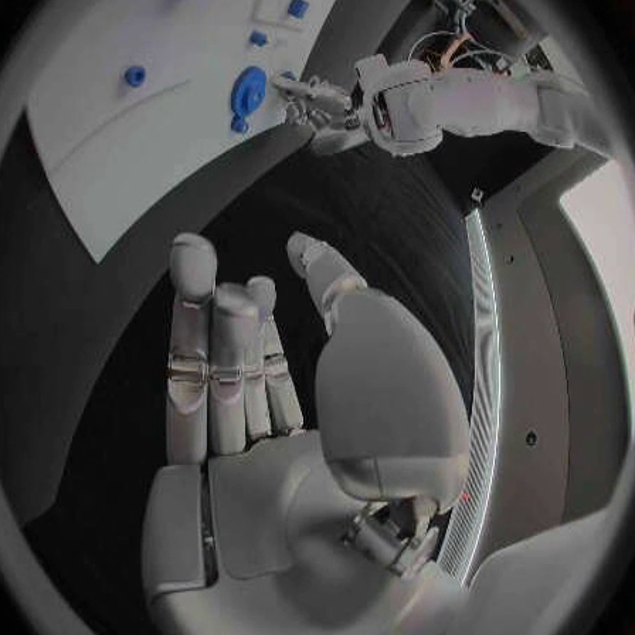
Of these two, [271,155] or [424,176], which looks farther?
[424,176]

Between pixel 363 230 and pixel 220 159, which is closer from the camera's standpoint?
pixel 220 159

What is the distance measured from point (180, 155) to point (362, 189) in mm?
1257

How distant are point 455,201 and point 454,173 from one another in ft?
1.211

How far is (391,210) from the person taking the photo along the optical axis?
1.297 meters

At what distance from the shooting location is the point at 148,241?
19.8 centimetres

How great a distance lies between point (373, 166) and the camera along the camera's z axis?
1357 millimetres

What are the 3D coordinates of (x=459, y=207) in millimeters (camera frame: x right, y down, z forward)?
(2241, -1372, 2356)

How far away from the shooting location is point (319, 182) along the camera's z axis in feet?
3.316

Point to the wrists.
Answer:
[404, 108]

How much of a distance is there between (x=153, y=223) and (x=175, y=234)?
5.8 cm

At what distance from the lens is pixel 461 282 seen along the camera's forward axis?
161.4cm

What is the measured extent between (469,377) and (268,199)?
1.816 meters

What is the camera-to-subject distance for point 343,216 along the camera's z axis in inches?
40.62

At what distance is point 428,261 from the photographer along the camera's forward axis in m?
1.370

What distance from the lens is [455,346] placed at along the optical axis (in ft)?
4.215

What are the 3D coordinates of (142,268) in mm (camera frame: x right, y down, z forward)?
(-264, -62, 212)
